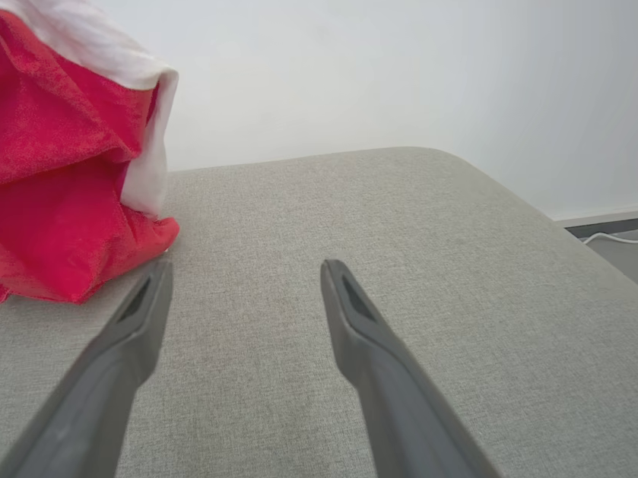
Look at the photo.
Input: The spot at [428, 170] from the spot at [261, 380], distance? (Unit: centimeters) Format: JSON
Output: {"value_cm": 34.5}
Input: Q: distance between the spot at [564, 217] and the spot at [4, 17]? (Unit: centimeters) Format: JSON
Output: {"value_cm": 103.3}
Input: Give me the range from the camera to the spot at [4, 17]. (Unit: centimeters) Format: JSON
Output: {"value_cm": 13.3}
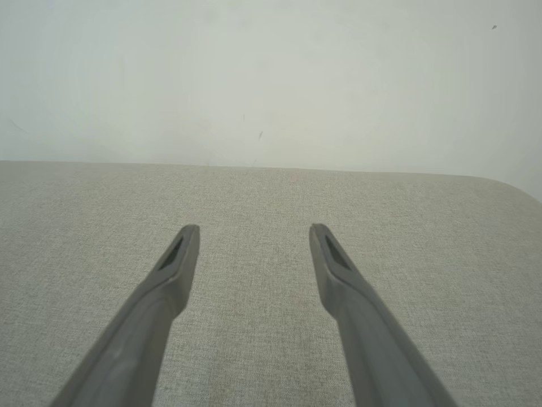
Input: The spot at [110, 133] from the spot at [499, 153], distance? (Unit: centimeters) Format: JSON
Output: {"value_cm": 79.3}
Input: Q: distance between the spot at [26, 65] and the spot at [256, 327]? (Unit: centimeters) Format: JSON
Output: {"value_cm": 67.2}
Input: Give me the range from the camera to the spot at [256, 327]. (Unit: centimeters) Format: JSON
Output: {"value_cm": 20.0}
